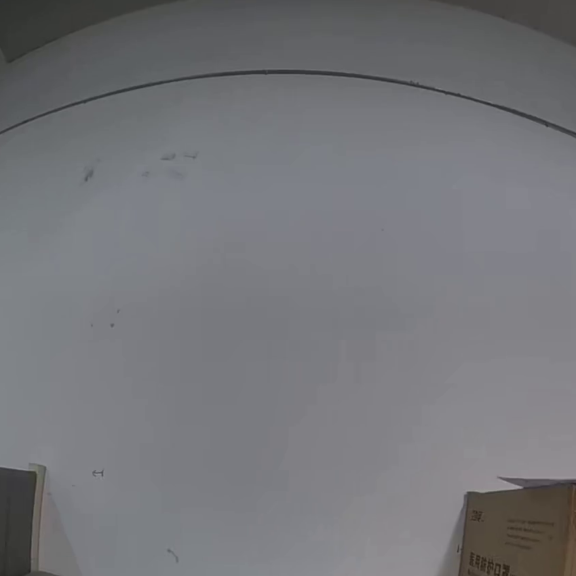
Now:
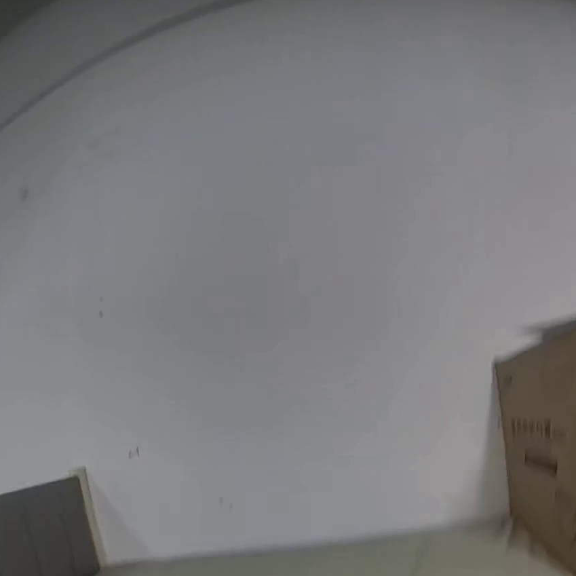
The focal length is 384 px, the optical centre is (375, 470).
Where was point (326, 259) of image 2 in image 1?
[340, 351]
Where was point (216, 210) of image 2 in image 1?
[254, 267]
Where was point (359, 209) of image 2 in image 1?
[384, 313]
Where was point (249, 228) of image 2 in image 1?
[278, 296]
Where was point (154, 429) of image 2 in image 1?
[126, 456]
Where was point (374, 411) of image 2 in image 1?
[342, 510]
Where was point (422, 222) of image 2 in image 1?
[438, 343]
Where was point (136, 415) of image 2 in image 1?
[112, 436]
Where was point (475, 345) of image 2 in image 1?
[454, 472]
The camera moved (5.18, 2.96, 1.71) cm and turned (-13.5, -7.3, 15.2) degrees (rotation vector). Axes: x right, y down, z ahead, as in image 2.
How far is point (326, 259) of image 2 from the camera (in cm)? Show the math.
Match in image 1: (340, 351)
Lens distortion: too large to triangulate
Depth by eye: about 111.1 cm
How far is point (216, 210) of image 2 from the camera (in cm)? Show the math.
Match in image 1: (254, 267)
Lens distortion: too large to triangulate
Depth by eye: about 107.9 cm
